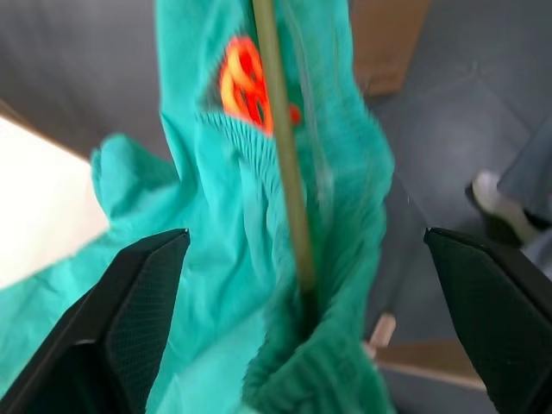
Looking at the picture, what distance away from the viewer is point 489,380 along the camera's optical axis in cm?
7.8

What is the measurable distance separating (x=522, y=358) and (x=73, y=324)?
8.8 cm

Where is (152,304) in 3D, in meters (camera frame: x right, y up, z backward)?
(-0.028, -0.022, -0.078)

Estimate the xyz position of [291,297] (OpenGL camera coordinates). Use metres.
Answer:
(0.004, -0.022, -0.083)

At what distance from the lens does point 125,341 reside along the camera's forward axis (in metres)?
0.07

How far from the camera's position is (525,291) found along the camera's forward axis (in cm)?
6.8

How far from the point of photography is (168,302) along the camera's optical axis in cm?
9.1

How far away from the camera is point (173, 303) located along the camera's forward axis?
0.10m

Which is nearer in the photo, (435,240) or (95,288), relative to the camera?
(95,288)

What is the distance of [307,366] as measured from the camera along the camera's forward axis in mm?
68

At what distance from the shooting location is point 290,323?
8.0 centimetres

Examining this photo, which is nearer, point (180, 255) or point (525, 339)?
point (525, 339)

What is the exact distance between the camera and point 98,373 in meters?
0.06

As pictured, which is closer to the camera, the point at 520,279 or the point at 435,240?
the point at 520,279

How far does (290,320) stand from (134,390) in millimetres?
36

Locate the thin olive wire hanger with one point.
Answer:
(276, 129)

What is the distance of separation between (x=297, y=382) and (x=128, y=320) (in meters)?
0.04
